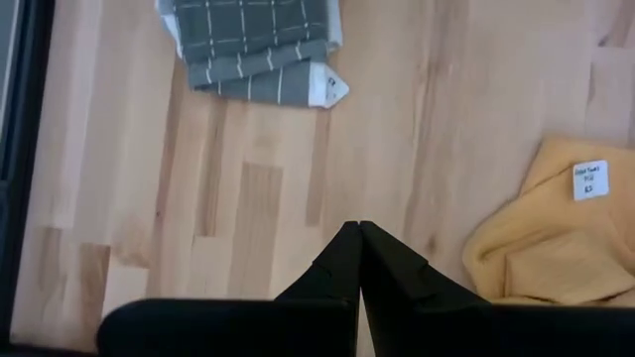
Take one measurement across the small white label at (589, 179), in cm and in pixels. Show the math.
Real span: about 3.6 cm
Opposite edges: (589, 162), (591, 198)
Span in pixels = sqrt((591 - 589)^2 + (198 - 162)^2) = 36 px
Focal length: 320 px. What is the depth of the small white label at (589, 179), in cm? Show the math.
Distance = focal length * real span / span in pixels = 320 * 3.6 / 36 = 32.0 cm
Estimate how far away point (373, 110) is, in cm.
34.1
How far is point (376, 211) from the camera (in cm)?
33.8
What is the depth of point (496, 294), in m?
0.308
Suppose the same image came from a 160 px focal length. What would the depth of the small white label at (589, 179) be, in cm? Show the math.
Distance = focal length * real span / span in pixels = 160 * 3.6 / 36 = 16.0 cm
